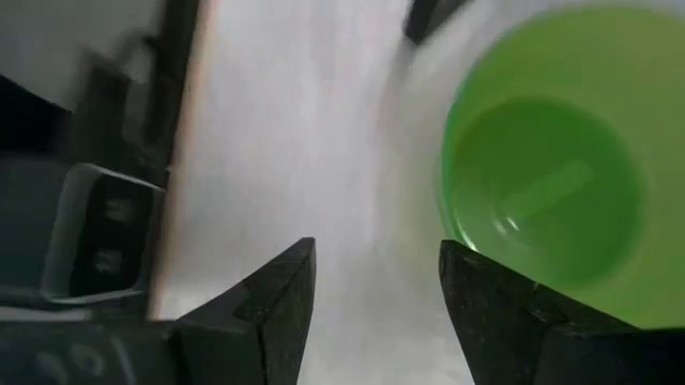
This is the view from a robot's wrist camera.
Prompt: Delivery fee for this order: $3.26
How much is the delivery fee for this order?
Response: $3.26

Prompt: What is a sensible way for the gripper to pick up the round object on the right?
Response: Pinch its rim gently

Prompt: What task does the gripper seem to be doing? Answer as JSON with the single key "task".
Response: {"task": "reaching to grasp a green bowl"}

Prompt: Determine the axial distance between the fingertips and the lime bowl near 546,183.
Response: 4.8 centimeters

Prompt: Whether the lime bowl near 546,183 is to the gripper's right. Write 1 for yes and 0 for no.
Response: 1

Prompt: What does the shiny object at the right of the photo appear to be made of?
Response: Plastic

